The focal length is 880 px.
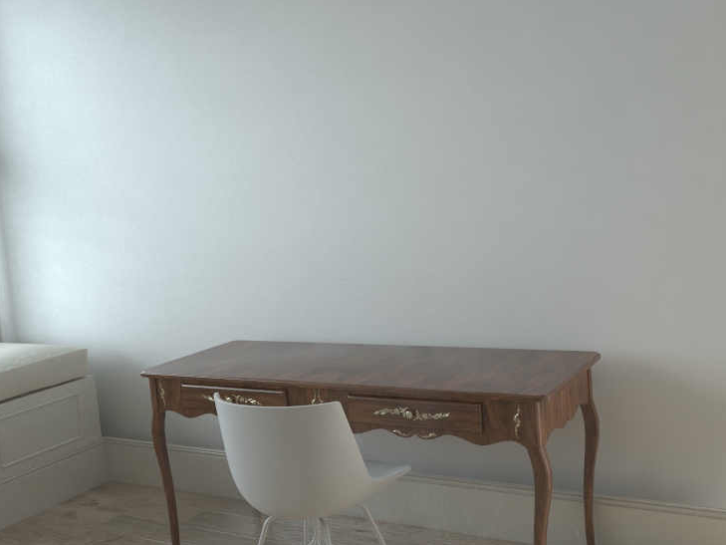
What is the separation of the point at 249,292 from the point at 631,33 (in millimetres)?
1713

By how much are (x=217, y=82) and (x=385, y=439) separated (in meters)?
1.53

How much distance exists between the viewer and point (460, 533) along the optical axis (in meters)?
3.09

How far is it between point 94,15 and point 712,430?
2.89m

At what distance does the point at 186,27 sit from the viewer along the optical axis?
349 cm

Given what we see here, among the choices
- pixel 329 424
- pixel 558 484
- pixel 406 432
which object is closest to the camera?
pixel 329 424

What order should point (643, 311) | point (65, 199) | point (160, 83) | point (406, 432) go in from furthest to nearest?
point (65, 199) → point (160, 83) → point (643, 311) → point (406, 432)

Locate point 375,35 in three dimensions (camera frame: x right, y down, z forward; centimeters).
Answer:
(4, -83, 309)

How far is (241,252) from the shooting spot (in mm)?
3513

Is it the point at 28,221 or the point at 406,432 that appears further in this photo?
the point at 28,221

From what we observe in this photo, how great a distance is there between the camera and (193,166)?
3573mm

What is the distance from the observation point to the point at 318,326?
11.1ft

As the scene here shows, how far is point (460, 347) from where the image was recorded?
2.99 meters

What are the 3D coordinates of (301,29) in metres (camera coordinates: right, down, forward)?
(-0.23, -0.89, 3.23)

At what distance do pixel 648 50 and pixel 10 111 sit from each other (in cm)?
287

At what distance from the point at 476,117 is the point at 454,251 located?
46 cm

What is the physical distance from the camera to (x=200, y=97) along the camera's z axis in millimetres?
3507

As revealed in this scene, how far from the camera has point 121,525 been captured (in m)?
3.39

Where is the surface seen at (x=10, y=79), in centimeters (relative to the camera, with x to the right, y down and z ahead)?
(-164, -90, 404)

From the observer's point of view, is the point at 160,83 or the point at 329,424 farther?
the point at 160,83

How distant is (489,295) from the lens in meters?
3.02

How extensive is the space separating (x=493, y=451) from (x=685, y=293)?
0.86 m

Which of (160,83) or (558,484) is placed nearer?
(558,484)
